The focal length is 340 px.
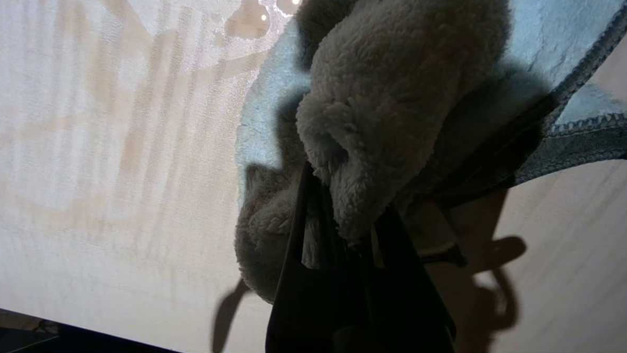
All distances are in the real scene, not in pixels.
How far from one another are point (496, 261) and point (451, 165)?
81mm

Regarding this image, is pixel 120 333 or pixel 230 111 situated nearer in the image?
pixel 230 111

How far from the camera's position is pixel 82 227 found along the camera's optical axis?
0.194 meters

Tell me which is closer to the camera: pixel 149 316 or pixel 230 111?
pixel 230 111

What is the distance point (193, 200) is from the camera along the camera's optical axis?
7.11 inches

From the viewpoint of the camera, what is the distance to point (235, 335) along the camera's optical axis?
0.217m

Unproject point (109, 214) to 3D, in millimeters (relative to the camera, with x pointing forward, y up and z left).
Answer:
(189, -21, 114)

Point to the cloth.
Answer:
(397,115)

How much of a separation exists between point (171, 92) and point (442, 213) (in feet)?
0.461

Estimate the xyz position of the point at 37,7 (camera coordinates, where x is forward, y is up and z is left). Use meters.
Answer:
(0.149, 0.075, 0.122)

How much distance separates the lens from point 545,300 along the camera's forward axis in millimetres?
190

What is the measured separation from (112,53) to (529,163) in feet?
0.631

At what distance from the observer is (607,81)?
142mm

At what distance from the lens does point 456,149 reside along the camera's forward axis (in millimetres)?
134

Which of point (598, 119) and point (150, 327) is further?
point (150, 327)

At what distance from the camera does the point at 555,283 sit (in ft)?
0.605

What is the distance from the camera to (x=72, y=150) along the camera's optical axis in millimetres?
175

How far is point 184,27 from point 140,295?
161 millimetres
